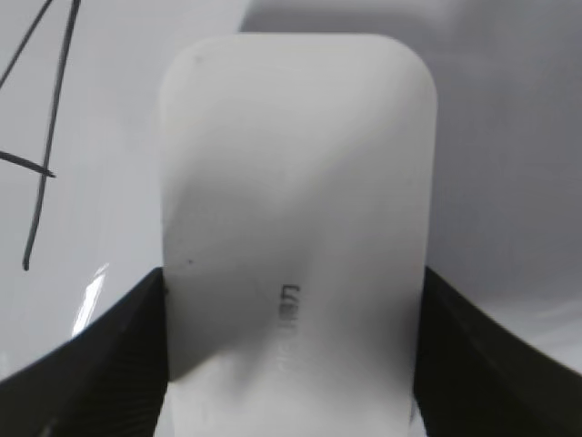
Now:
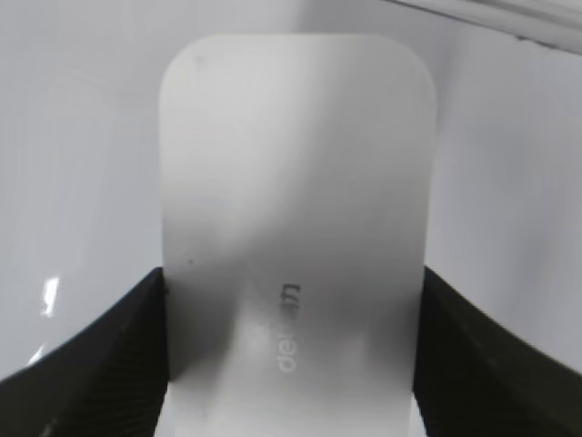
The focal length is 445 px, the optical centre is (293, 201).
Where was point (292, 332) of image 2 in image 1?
moved
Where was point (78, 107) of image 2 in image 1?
out of view
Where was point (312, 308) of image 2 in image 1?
moved
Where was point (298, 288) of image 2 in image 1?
moved
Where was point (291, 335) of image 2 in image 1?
moved
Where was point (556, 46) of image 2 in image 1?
out of view
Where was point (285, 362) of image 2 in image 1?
moved
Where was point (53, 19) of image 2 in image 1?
out of view
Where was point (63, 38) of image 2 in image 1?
out of view
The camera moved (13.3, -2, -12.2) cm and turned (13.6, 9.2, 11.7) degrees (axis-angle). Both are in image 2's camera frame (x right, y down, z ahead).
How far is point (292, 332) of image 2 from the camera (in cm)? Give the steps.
Match in image 1: it moved, so can't triangulate
Estimated depth ≈ 10.4 cm
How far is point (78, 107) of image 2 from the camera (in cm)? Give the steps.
Match in image 1: out of view, so can't triangulate
Estimated depth ≈ 25.3 cm
